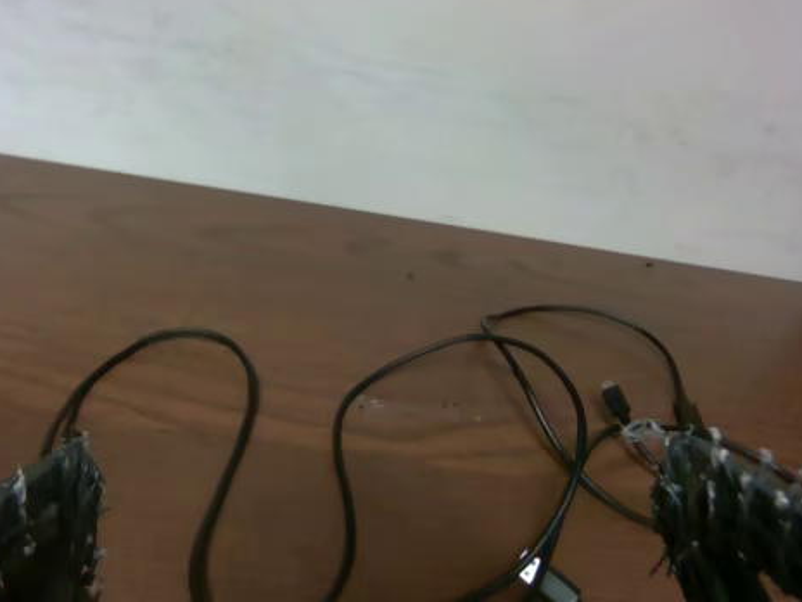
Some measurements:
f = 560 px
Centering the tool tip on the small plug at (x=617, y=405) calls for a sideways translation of 6.4 in right.
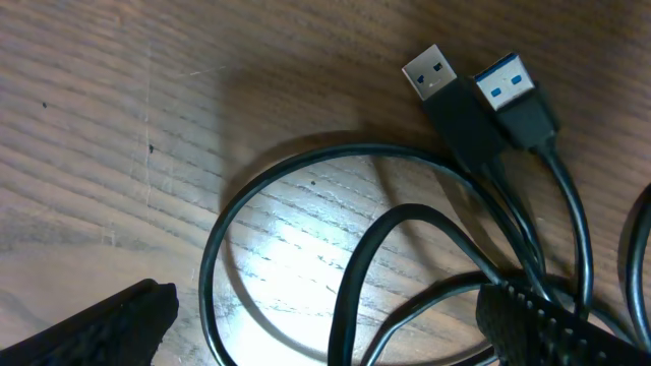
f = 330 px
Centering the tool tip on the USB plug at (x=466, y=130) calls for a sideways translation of 1.7 in right.
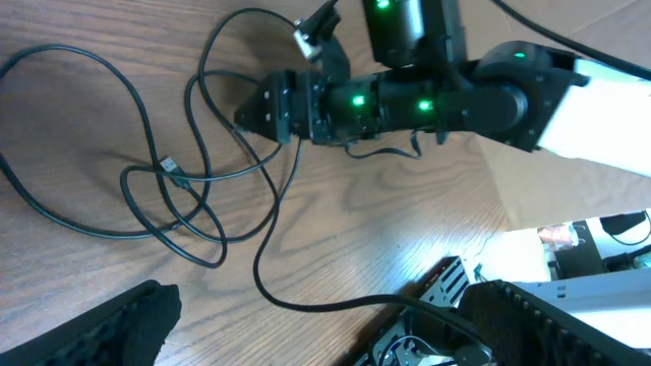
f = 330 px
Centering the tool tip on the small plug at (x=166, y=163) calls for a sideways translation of 6.4 in left.
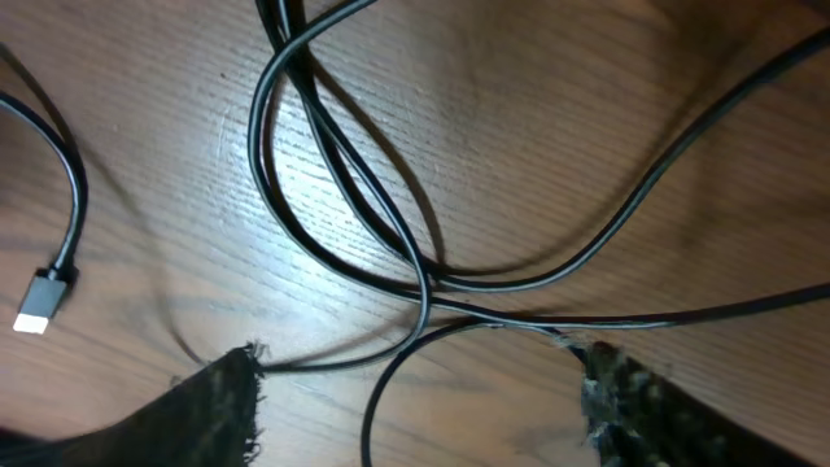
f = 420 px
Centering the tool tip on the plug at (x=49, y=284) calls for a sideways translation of 7.3 in left.
